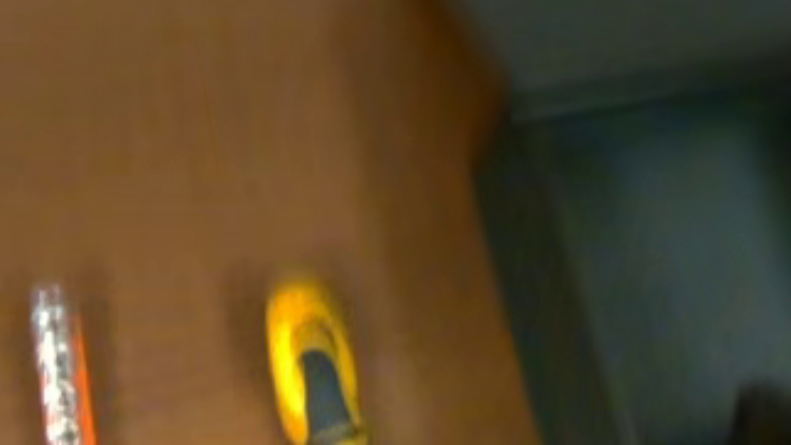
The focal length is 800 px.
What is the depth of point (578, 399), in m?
0.29
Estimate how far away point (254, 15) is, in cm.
39.1
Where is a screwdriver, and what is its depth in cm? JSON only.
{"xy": [308, 333], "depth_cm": 30.9}
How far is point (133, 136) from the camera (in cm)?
36.2
